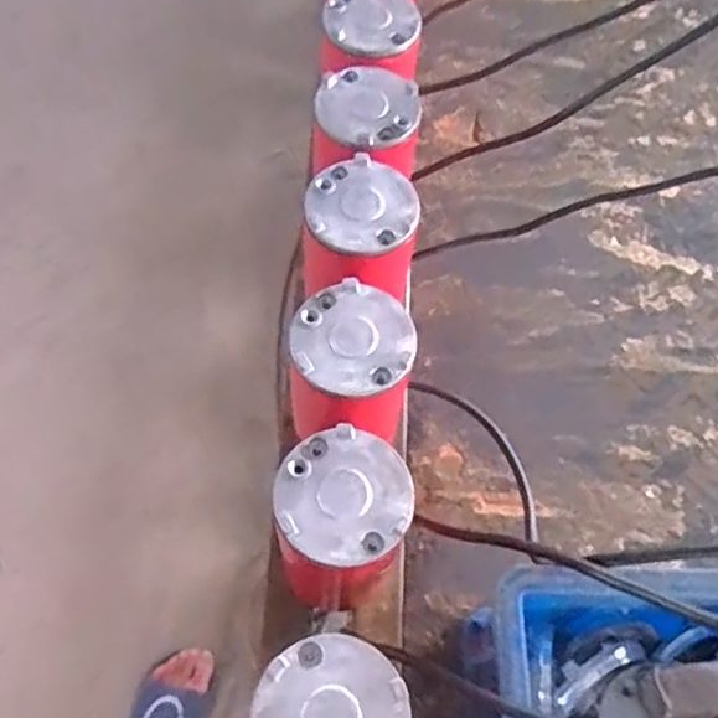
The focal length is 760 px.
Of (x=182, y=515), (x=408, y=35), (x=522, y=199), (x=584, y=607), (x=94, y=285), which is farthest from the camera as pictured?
(x=94, y=285)

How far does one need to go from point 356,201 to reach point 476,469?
236 mm

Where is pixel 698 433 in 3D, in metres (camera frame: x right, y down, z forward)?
(0.278, 0.061, 0.623)

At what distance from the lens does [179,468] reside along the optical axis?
57.77 inches

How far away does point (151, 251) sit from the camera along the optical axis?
1.597 m

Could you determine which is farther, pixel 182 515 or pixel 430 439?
pixel 182 515

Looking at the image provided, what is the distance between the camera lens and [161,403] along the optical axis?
5.004 feet

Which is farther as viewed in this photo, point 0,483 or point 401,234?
point 0,483

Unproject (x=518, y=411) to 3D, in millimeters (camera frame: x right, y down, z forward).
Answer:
(133, 43, 634)

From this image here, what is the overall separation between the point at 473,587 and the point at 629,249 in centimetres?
34.7

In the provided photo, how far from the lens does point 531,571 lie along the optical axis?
428mm

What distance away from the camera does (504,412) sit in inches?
24.96

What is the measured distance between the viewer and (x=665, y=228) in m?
0.716

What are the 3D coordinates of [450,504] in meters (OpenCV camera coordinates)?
(0.071, 0.112, 0.593)

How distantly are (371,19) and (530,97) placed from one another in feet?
0.905

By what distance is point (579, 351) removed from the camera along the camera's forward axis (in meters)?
0.654

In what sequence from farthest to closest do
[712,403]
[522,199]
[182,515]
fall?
1. [182,515]
2. [522,199]
3. [712,403]

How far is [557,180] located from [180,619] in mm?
963

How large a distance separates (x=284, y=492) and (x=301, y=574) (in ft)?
0.505

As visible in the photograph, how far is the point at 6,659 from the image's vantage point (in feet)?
4.189

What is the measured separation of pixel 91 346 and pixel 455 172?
1.058 metres

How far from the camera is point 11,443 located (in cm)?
147.5

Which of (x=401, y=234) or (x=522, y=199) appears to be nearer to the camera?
(x=401, y=234)
